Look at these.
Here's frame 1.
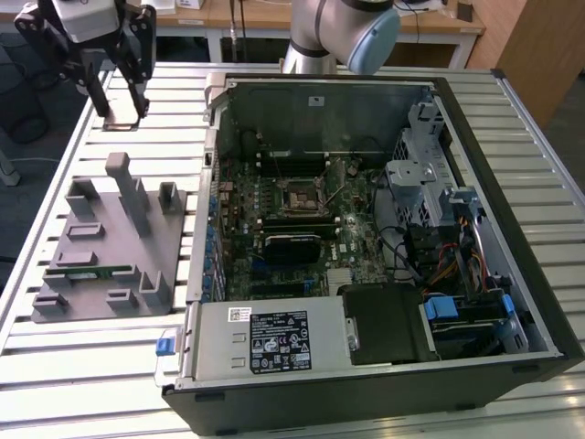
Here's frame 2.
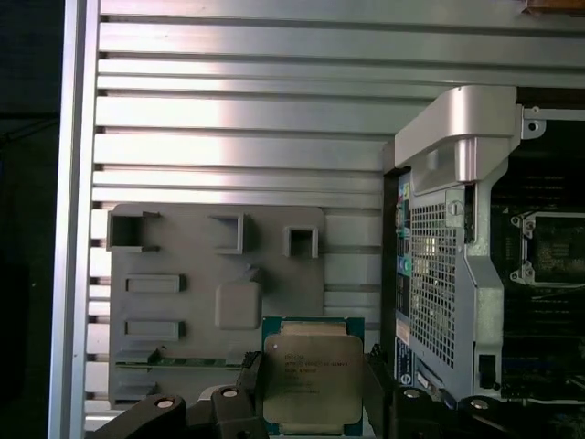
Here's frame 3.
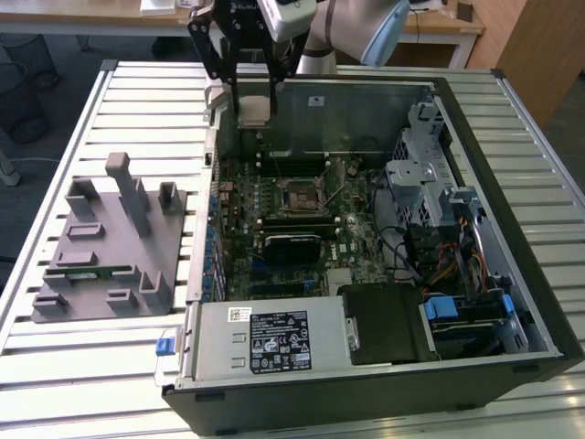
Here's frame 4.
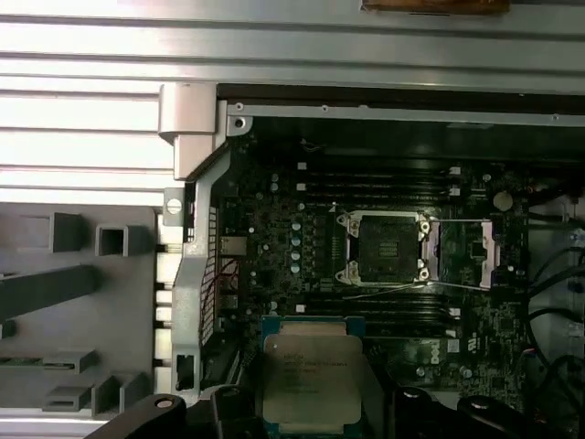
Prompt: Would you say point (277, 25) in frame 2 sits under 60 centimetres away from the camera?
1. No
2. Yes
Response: 2.

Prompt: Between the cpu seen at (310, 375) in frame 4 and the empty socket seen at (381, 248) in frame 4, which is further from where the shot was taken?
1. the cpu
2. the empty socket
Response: 2.

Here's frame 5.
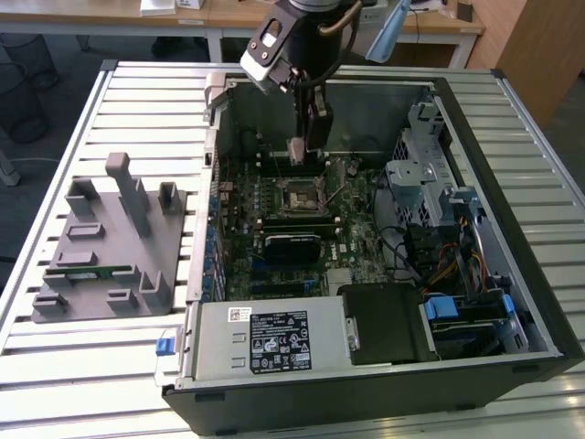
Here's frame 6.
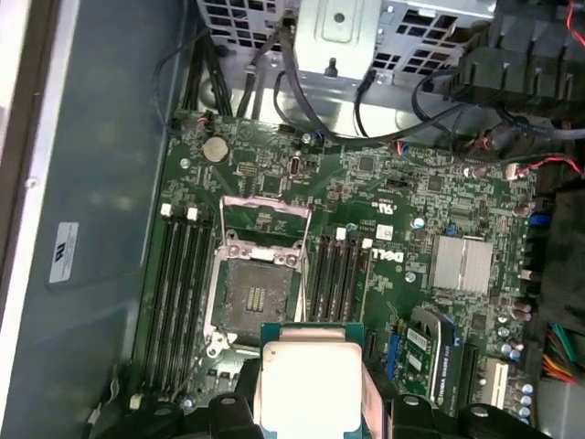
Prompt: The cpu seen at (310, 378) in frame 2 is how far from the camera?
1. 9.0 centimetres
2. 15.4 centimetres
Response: 2.

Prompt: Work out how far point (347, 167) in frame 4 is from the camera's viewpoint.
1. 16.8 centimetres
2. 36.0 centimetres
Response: 2.

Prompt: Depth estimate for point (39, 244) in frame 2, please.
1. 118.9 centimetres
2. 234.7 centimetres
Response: 1.

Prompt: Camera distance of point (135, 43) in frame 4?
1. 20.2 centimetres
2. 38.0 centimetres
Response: 2.

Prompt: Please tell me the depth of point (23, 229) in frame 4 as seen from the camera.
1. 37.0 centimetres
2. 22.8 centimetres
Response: 1.

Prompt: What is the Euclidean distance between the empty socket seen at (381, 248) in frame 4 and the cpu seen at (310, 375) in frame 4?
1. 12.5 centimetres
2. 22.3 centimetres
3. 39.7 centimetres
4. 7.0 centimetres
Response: 2.

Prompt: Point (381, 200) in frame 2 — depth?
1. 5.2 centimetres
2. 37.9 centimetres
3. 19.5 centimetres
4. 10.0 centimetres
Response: 2.

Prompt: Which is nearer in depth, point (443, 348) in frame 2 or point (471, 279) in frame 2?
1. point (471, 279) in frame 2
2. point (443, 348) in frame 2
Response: 1.

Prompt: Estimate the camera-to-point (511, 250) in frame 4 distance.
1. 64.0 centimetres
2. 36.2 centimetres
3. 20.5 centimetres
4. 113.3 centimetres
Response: 2.

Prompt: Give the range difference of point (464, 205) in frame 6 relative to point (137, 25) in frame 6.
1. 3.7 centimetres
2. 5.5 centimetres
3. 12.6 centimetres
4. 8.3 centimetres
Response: 4.

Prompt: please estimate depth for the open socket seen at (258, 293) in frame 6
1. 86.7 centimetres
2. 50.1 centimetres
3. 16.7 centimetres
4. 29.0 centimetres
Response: 4.

